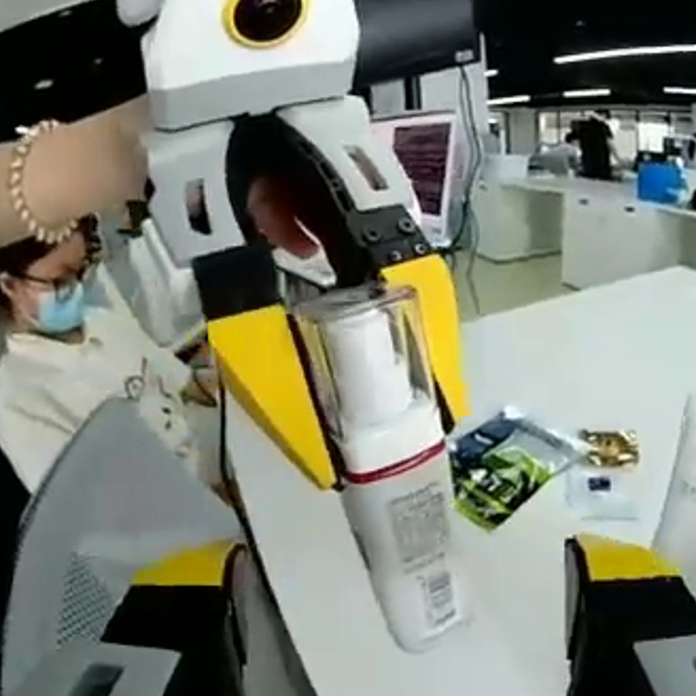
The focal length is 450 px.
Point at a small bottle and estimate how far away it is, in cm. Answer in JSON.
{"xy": [361, 332], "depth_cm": 10.2}
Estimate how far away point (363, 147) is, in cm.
15.1
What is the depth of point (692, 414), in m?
0.18
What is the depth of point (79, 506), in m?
0.21
